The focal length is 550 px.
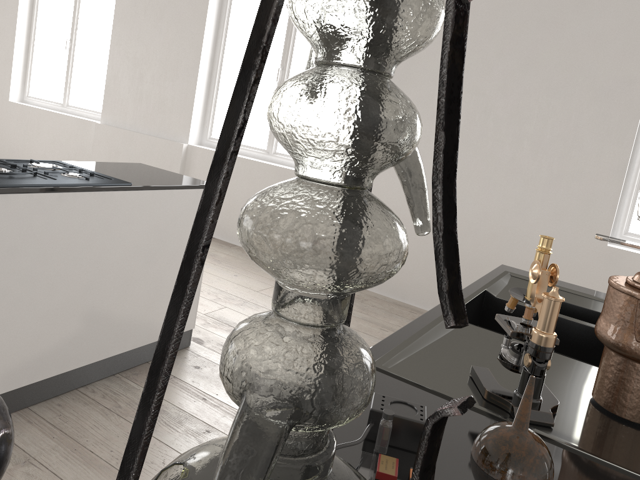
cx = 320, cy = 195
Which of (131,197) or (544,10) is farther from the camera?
(544,10)

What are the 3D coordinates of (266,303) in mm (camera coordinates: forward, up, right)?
(3819, -744, -369)

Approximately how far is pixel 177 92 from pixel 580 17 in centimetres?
370

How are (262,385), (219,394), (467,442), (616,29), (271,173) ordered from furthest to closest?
(271,173)
(616,29)
(219,394)
(467,442)
(262,385)

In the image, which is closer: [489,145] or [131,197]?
[131,197]

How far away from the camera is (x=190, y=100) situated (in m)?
5.51

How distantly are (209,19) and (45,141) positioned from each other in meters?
2.81

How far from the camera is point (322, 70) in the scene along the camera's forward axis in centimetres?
31

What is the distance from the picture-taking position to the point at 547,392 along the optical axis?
3.25ft

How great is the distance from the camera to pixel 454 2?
0.28 metres

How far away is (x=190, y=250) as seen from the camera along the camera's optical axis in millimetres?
299

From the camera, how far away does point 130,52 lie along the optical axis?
5.92 m

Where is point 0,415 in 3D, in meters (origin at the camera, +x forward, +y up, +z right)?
(0.44, -0.18, -0.26)

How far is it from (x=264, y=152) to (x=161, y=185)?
279 centimetres

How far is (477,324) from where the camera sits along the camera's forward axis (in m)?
1.71

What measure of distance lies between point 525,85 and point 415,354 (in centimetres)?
328

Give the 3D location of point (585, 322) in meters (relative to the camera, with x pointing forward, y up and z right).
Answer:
(1.57, -0.36, 0.76)

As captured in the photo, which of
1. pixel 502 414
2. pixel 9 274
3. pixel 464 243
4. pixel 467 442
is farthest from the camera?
pixel 464 243

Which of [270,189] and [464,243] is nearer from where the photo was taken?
[270,189]

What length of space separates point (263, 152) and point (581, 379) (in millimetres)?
4358

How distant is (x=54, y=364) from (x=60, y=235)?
54 centimetres

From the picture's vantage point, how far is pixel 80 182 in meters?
2.21

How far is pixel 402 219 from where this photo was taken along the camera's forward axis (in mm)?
4420
